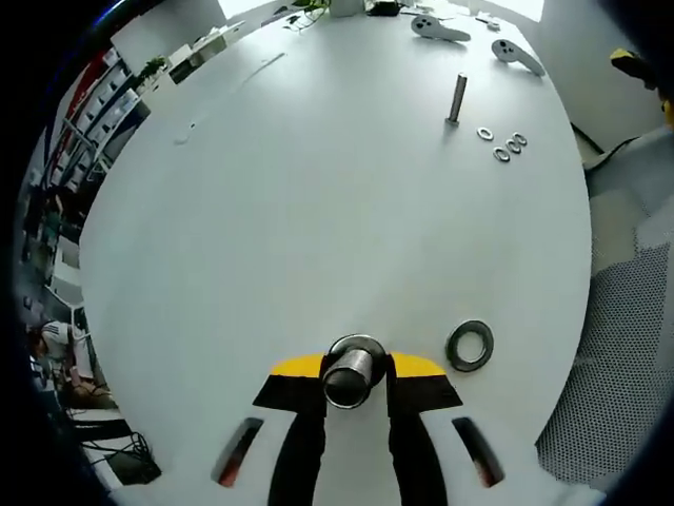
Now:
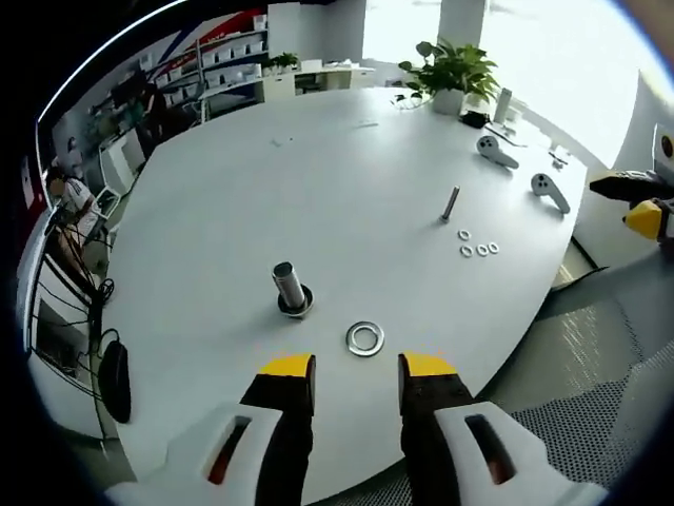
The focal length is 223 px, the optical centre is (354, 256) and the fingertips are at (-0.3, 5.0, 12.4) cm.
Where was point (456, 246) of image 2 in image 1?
[487, 151]
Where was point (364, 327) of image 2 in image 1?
[466, 332]
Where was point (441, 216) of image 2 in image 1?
[448, 119]
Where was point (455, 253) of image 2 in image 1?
[491, 160]
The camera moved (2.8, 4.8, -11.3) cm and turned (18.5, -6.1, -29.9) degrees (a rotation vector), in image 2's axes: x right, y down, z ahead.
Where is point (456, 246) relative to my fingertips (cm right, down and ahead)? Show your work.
Same point in image 1: (487, 151)
Lens distortion: too large to triangulate
Depth by eye ≈ 27.7 cm
Right of the camera ≈ 13.7 cm
Down from the camera ≈ -1.3 cm
Offset = (right, down, depth) − fingertips = (13.7, -1.3, 27.7) − (-0.3, 5.0, 12.4) = (14.0, -6.3, 15.3) cm
Between the fingers? no
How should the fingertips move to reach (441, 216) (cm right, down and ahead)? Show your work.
Same point in image 1: (448, 119)
Lens distortion: too large to triangulate
Depth by eye ≈ 30.6 cm
Right of the camera ≈ 12.8 cm
Down from the camera ≈ -5.8 cm
Offset = (right, down, depth) − fingertips = (12.8, -5.8, 30.6) − (-0.3, 5.0, 12.4) = (13.1, -10.8, 18.2) cm
Between the fingers? no
